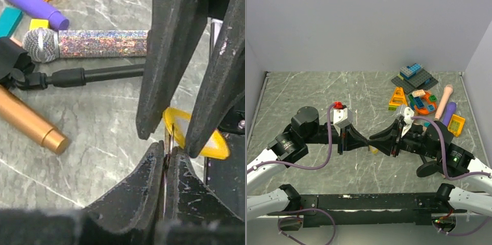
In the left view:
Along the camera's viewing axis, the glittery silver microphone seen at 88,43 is 53 cm out.
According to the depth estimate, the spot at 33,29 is 52 cm from the camera.
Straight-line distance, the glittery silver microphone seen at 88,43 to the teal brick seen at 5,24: 14 cm.
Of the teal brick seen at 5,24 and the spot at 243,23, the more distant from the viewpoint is the teal brick seen at 5,24.
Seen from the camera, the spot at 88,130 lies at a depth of 50 cm.
